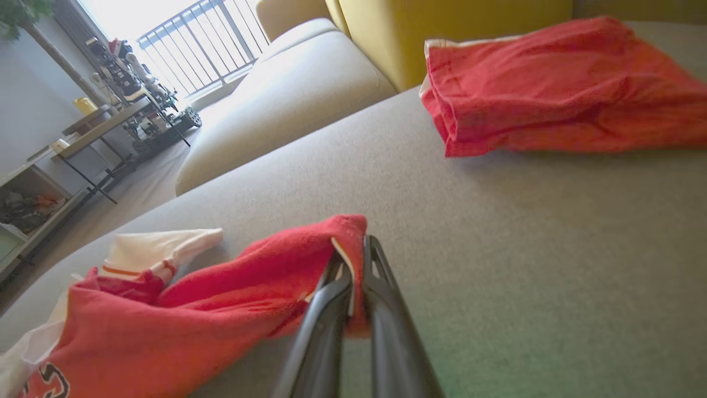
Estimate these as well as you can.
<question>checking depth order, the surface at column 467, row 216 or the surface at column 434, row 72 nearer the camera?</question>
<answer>surface at column 467, row 216</answer>
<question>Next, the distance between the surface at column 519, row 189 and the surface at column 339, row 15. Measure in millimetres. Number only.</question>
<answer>1647</answer>
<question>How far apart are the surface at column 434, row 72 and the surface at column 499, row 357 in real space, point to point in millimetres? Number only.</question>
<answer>223</answer>
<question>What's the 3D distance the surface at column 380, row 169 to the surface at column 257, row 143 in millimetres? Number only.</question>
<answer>430</answer>
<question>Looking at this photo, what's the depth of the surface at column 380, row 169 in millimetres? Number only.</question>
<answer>236</answer>
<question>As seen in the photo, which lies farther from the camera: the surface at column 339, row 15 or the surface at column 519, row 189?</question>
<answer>surface at column 339, row 15</answer>
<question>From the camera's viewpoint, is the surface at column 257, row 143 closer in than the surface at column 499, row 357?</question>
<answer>no</answer>
